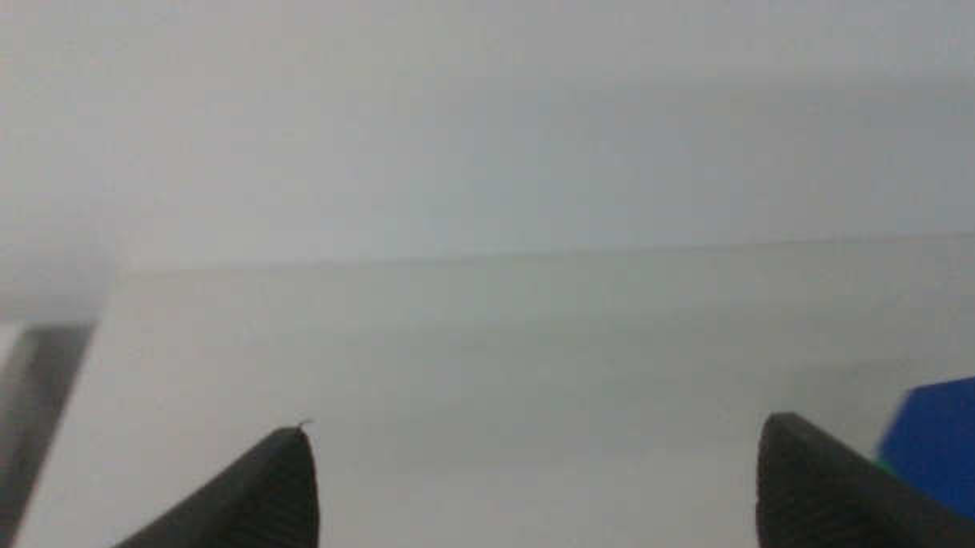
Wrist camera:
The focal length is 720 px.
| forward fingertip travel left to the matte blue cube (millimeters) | 184 |
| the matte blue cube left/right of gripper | right |
